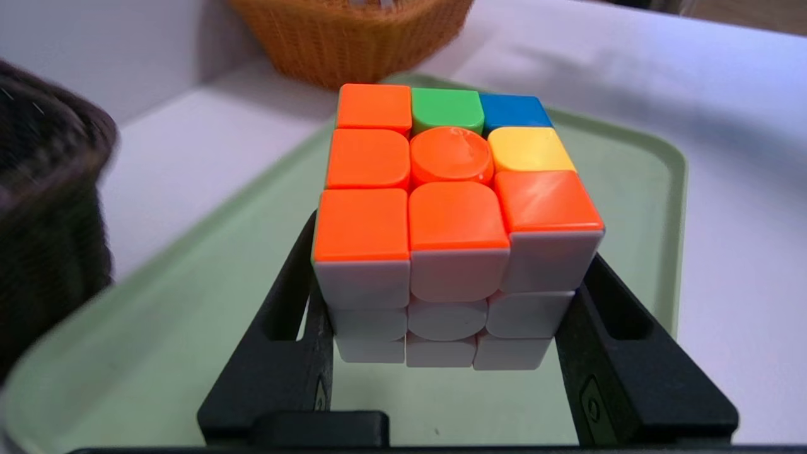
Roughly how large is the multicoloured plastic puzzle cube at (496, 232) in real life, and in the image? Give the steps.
Real size ≈ 5.5 cm
Endpoints: (318, 219), (600, 241)
Size in pixels = √((600 − 318)² + (241 − 219)²) = 283 px
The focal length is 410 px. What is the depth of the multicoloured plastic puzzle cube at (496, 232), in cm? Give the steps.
Depth = focal length × real size / size in pixels = 410 × 5.5 / 283 = 8.0 cm
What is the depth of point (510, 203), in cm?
8.1
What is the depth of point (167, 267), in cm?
23.4
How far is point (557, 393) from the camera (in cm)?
19.2
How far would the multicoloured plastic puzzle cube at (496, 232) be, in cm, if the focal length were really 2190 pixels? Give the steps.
Depth = focal length × real size / size in pixels = 2190 × 5.5 / 283 = 42.6 cm
